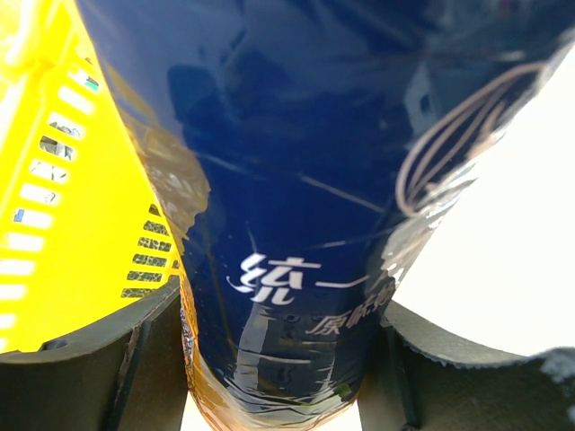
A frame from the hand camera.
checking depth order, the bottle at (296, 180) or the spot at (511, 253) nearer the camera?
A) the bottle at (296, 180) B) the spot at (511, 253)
A
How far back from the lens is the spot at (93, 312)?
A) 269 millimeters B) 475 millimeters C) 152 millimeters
A
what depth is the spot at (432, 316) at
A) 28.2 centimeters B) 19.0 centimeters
A
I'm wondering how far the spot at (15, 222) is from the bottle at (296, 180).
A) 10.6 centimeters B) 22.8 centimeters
B
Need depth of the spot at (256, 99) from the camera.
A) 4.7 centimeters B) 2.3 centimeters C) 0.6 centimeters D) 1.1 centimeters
A
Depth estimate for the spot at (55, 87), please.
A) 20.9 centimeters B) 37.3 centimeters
A
